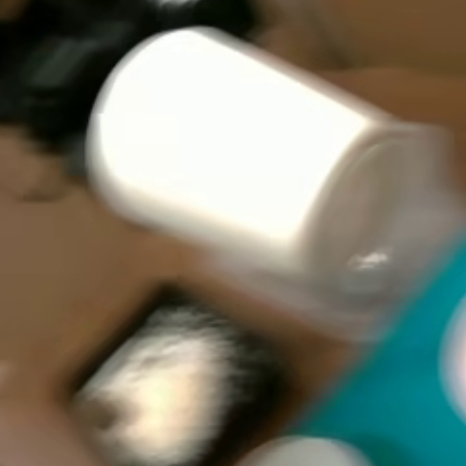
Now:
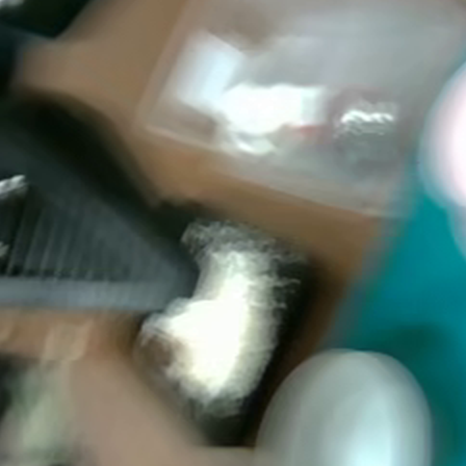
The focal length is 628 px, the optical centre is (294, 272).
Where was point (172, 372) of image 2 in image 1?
[113, 433]
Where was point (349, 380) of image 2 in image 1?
[316, 459]
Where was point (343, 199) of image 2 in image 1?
[326, 319]
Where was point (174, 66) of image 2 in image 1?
hidden
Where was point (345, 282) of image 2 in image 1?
[314, 386]
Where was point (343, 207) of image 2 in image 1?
[325, 325]
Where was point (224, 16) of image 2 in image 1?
hidden
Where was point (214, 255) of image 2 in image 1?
[187, 335]
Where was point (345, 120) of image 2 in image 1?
[351, 256]
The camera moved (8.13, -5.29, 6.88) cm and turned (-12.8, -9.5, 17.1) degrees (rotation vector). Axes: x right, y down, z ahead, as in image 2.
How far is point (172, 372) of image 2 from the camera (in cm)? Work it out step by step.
Match in image 1: (113, 433)
Lens distortion: small
With the camera's turn undone = (113, 433) rotated by (12.8, 9.5, -17.1) degrees = (256, 316)
Parallax in x = 256 - 172 = 84 px
Pixels from centre = 256 - 294 = -38 px
Depth = (focal length × move right - pixels from centre × move ahead) / parallax = (628 × 8.13 - (-38) × 6.88) / 84 = (5105.64 - (-261.44)) / 84 = 5367.08 / 84 = 63.9 cm
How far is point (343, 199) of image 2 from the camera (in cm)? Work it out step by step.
Match in image 1: (326, 319)
Lens distortion: small
With the camera's turn undone = (326, 319) rotated by (12.8, 9.5, -17.1) degrees = (424, 151)
Parallax in x = 424 - 343 = 81 px
Pixels from centre = 424 - 294 = 130 px
Depth = (focal length × move right - pixels from centre × move ahead) / parallax = (628 × 8.13 - 130 × 6.88) / 81 = (5105.64 - 894.4) / 81 = 4211.24 / 81 = 52.0 cm
